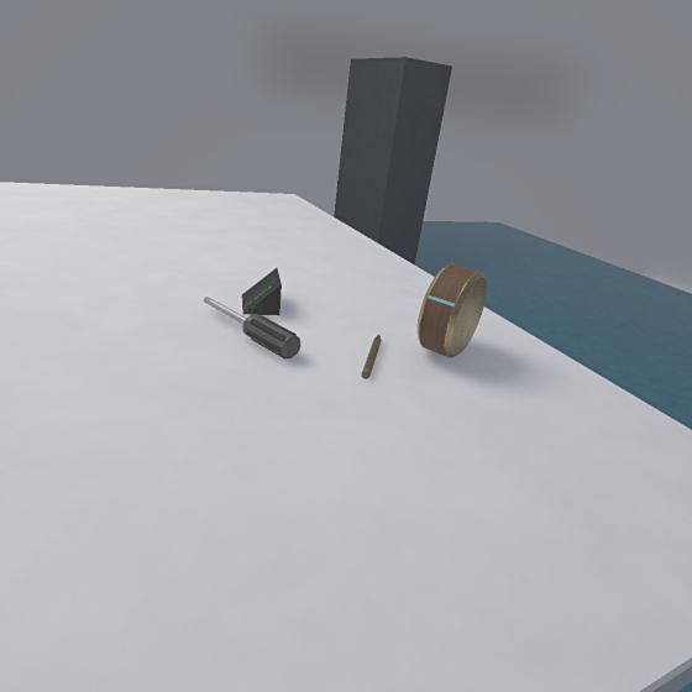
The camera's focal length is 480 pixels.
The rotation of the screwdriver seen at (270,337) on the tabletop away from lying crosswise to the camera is 42 degrees.
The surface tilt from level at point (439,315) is 79 degrees.
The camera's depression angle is 27 degrees.
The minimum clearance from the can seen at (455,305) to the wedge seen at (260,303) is 14.6 cm.
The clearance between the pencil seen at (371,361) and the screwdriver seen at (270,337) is 5.8 cm.
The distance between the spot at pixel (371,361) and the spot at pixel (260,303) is 14.4 cm.
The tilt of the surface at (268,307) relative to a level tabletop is 90 degrees.
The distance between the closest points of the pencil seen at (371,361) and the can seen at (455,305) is 3.7 cm.
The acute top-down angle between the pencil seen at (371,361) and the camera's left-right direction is 79 degrees.
